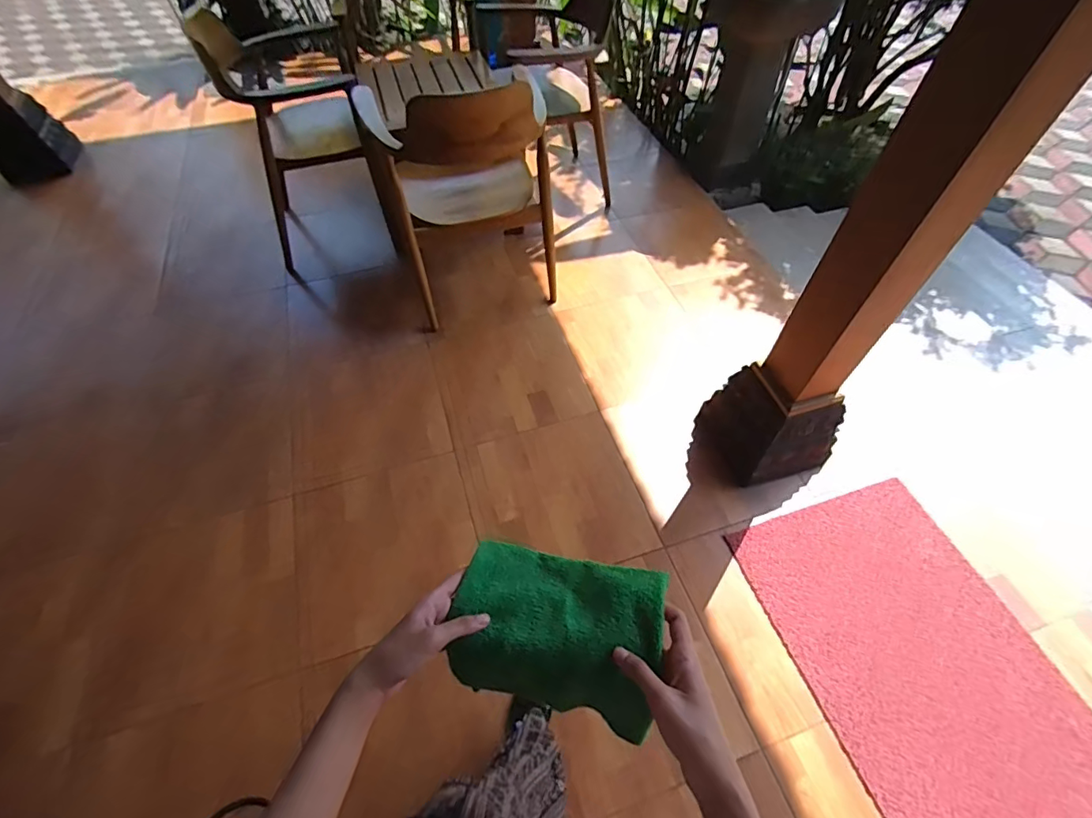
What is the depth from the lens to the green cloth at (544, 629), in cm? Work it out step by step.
Edges: (447, 618), (662, 660)
True size across the line of sight: about 20.0 cm
Size in the image = sqrt((662 - 447)^2 + (660 - 618)^2) = 219 px
Focal length: about 490 px
Distance = focal length * true size / size in the image = 490 * 20.0 / 219 = 44.7 cm
